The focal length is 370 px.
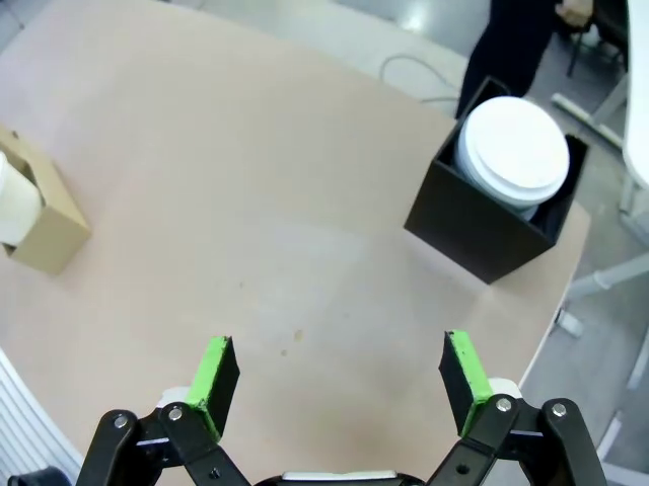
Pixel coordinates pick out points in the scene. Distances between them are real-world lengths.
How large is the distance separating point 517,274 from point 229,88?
42.4 cm

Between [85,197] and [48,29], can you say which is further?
[48,29]

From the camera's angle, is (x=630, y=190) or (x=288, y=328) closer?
(x=288, y=328)

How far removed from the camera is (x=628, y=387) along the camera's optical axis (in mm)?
1107

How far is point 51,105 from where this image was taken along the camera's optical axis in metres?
0.477

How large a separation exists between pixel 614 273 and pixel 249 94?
41.95 inches

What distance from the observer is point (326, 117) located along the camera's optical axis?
16.85 inches

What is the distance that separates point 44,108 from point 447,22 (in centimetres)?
189.7

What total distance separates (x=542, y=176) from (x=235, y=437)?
36.0cm

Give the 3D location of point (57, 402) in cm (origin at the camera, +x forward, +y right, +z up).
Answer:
(34.3, -33.1, -18.7)

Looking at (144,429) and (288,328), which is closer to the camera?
(144,429)

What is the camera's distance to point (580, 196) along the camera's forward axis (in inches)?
52.69

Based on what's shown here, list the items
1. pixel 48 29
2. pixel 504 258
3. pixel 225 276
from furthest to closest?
1. pixel 48 29
2. pixel 225 276
3. pixel 504 258

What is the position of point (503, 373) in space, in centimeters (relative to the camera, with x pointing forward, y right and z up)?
(33.7, 18.4, -12.5)

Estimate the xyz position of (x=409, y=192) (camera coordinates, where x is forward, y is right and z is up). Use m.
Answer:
(0.396, 0.092, 0.064)

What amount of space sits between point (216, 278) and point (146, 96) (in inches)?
11.86

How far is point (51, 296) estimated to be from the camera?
1.250 feet

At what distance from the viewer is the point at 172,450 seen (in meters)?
0.088

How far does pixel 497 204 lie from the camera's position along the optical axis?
23.8cm

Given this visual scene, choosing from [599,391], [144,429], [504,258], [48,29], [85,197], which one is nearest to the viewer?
[144,429]

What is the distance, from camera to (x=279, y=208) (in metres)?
0.397

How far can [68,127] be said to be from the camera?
0.457 meters

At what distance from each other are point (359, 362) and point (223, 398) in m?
0.251
